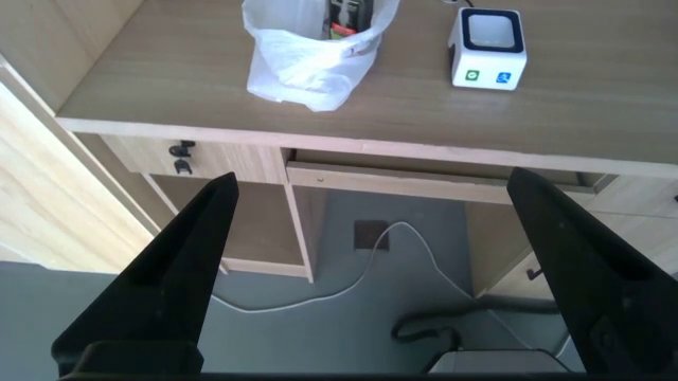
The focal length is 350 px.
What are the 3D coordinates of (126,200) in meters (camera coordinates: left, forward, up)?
(0.392, 0.660, -0.004)

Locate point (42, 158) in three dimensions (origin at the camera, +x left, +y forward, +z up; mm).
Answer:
(459, 553, 63)

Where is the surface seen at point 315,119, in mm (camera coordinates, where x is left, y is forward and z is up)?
(31, 483, 108)

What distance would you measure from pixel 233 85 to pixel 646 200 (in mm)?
637

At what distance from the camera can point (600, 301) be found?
0.278ft

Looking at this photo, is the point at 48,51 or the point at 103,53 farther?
the point at 103,53

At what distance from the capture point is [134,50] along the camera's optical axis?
0.57 meters

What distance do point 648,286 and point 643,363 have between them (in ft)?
0.05

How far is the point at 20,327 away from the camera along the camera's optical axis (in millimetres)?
1010

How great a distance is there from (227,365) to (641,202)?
962 millimetres

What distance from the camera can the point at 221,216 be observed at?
11.9 cm

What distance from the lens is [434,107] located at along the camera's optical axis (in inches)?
19.53

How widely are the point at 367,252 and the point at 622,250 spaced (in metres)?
1.04

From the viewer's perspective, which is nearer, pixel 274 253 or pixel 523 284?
pixel 523 284

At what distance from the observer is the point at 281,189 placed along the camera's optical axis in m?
1.11

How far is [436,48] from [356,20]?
0.15 metres

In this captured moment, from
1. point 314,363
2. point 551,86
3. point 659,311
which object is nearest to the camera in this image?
point 659,311

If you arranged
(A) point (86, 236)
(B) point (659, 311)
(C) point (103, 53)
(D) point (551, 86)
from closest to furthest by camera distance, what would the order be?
(B) point (659, 311)
(D) point (551, 86)
(C) point (103, 53)
(A) point (86, 236)

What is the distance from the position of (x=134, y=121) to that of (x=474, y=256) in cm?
93.5

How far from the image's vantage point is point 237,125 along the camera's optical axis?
1.563ft

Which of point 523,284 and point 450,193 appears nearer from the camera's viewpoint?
point 450,193

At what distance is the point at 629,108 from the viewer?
0.49 metres

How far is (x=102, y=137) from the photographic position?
538 millimetres
